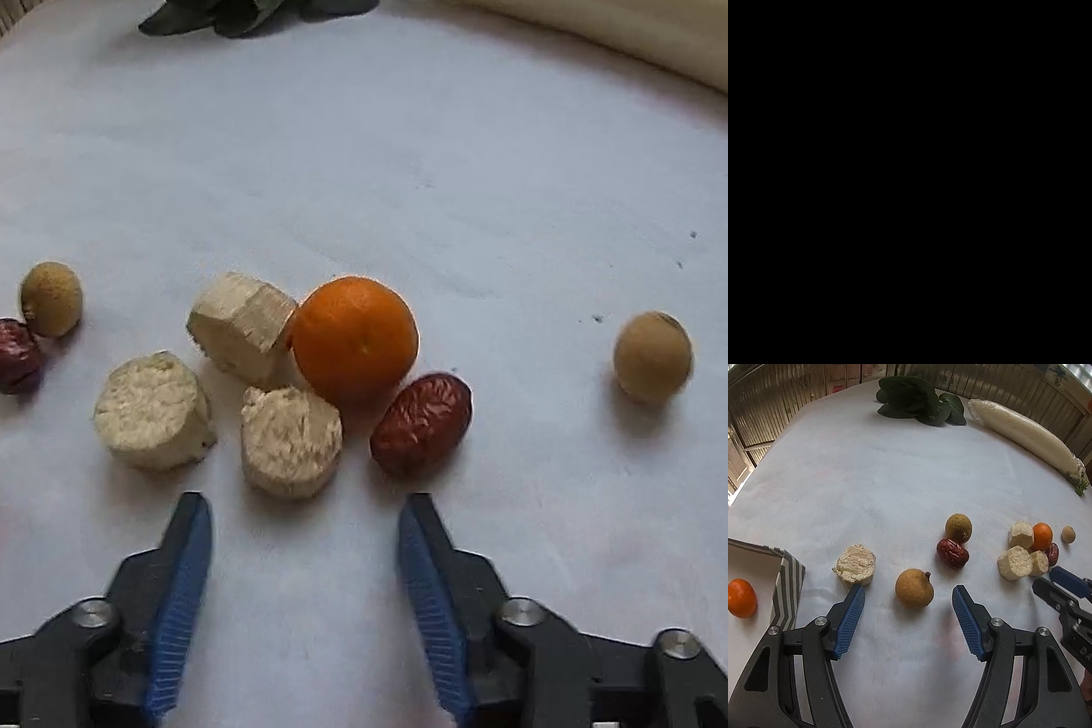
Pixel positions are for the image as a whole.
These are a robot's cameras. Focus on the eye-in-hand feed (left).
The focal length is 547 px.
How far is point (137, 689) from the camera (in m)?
0.07
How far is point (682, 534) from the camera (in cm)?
11.0
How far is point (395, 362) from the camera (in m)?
0.13
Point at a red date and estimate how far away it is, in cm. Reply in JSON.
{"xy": [420, 422], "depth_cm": 12.5}
